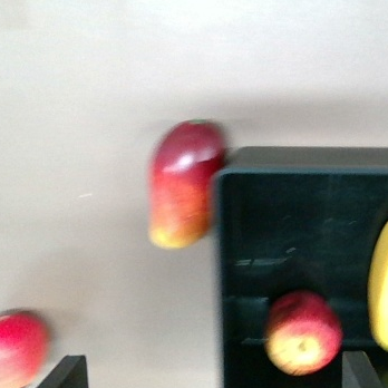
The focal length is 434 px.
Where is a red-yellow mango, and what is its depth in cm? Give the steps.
Position in the image: (183, 182)
Edge pixels: (187, 122), (187, 245)
Apparent span = 245 - 122 = 123 px
True span ~ 11.1 cm
Depth = focal length * true span / apparent span = 434 * 11.1 / 123 = 39.2 cm
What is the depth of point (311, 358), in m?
0.399
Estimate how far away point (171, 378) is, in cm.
50.4
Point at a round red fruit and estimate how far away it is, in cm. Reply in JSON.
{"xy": [2, 351], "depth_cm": 42.4}
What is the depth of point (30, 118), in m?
0.398
